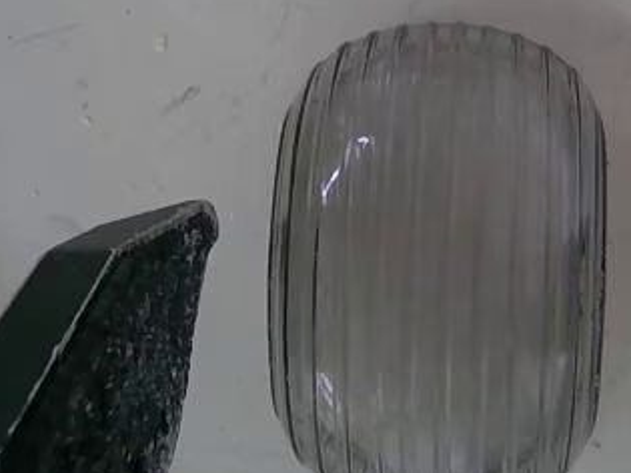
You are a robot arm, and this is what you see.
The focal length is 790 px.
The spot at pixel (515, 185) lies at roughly 0.093m from the camera.
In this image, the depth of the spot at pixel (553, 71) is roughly 0.098m.
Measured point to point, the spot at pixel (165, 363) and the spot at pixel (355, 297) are 0.024m apart.
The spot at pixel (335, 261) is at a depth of 0.097m.
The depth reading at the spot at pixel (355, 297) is 0.097m.
